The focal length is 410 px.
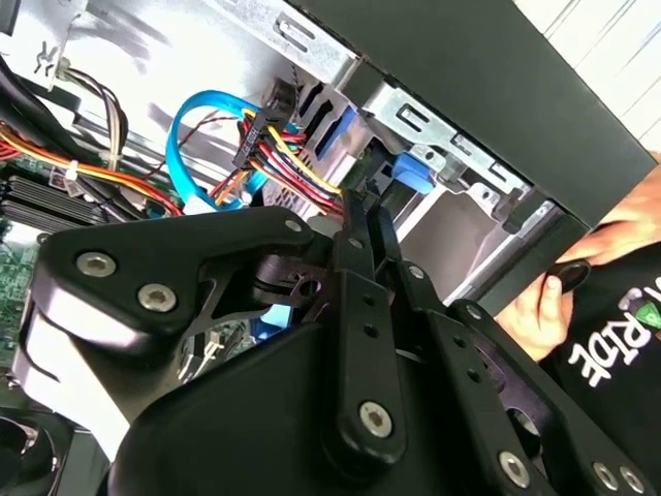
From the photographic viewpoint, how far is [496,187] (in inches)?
6.85

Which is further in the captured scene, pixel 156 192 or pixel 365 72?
pixel 156 192

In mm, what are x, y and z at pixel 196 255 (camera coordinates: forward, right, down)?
(84, -27, 2)

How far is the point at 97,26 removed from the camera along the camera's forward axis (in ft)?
0.80

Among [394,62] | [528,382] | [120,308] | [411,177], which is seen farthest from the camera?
[411,177]

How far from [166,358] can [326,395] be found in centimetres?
2.9

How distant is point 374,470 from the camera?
60 mm

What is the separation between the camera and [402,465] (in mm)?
67

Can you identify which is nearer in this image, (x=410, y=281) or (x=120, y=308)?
(x=120, y=308)

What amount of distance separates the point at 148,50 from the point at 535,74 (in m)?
0.23

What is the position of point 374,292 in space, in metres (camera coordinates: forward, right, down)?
(0.097, 0.011, 0.011)

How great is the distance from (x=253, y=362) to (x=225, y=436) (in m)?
0.02

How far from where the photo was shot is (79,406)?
0.238 feet

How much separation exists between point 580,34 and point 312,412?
36.1 centimetres

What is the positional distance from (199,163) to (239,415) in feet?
0.90

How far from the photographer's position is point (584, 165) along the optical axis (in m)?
0.16

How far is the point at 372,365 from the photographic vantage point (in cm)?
7.5

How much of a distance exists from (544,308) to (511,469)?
1.291 feet

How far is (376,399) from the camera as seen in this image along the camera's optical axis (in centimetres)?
6.8

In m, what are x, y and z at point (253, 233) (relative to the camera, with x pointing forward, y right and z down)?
(0.101, -0.019, -0.003)

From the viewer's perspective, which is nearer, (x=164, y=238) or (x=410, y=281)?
(x=164, y=238)

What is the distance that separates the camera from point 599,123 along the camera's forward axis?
0.15 meters

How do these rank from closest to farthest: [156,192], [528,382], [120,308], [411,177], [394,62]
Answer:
[120,308] → [528,382] → [394,62] → [411,177] → [156,192]
